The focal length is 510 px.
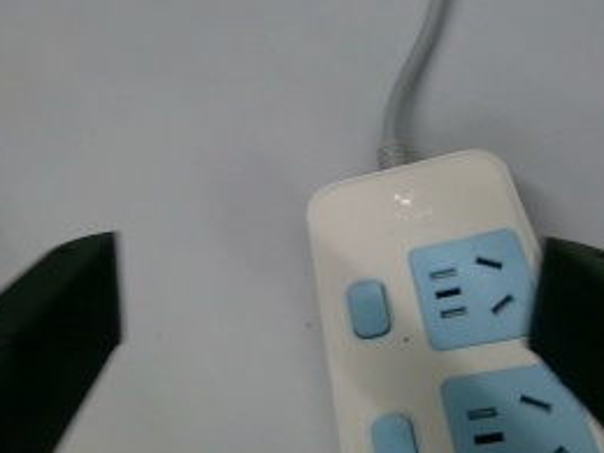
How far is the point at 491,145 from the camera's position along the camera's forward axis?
20.9 cm

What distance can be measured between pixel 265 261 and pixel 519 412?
4.31 inches

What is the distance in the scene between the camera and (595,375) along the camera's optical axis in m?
0.079

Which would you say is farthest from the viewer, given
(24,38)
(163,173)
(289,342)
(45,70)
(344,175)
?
(24,38)

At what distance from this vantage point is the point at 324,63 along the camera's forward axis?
25.2cm

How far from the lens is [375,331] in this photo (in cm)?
15.8

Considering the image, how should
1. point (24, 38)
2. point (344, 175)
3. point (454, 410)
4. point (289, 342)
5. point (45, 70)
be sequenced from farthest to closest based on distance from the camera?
1. point (24, 38)
2. point (45, 70)
3. point (344, 175)
4. point (289, 342)
5. point (454, 410)

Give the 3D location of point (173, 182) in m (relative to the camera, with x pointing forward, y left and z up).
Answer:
(0.245, 0.064, 0.022)

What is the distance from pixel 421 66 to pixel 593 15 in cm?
7.4

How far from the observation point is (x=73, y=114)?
0.288 meters

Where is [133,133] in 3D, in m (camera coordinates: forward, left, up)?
(0.268, 0.091, 0.050)

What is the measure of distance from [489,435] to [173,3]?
290 mm

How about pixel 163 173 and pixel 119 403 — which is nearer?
pixel 119 403

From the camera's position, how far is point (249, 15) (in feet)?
0.931

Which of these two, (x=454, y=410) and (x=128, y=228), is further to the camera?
(x=128, y=228)

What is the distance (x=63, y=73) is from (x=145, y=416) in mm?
223

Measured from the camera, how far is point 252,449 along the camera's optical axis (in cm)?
18.1

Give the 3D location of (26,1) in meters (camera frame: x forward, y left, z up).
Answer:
(0.359, 0.204, 0.167)

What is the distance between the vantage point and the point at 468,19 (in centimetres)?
24.0

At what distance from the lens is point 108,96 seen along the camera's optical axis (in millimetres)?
287

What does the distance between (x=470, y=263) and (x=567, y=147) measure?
3.00 inches

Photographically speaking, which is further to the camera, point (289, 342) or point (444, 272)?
point (289, 342)

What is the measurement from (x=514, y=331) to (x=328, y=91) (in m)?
0.142
